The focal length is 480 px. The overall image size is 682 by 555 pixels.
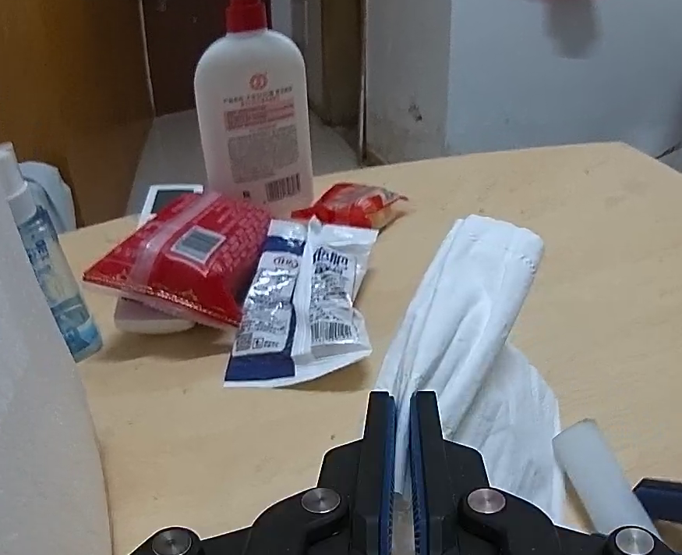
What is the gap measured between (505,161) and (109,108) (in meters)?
2.147

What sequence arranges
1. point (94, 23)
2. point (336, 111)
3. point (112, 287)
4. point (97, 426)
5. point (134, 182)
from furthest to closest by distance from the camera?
point (336, 111) → point (134, 182) → point (94, 23) → point (112, 287) → point (97, 426)

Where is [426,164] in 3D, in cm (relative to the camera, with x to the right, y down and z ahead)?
(8.2, -11.0, 45.3)

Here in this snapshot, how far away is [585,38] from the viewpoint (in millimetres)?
1479

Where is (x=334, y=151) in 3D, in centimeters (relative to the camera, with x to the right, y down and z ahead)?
(-4.3, -70.5, 263.3)

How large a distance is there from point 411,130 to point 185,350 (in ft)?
5.711

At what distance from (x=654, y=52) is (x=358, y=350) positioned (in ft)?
7.035

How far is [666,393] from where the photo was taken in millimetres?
201

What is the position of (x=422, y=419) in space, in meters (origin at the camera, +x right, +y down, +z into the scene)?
(0.018, 0.032, 0.105)

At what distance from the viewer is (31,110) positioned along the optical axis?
1.213m

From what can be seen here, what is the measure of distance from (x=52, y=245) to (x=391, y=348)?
0.200 meters

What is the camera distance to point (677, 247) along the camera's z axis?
31.5 cm

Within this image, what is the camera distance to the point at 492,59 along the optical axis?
145.6cm

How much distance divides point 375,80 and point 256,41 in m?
1.963

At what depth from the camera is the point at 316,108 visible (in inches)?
126.28

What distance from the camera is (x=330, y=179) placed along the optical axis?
437 millimetres

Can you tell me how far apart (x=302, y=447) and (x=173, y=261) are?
0.375ft

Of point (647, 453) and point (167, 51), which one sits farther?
point (167, 51)

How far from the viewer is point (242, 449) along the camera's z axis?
20.2cm

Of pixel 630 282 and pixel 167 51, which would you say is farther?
pixel 167 51

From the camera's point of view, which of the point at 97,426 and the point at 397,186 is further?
the point at 397,186

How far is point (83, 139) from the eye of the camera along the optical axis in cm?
157.5

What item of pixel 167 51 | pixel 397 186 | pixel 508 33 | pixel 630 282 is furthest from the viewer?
pixel 167 51
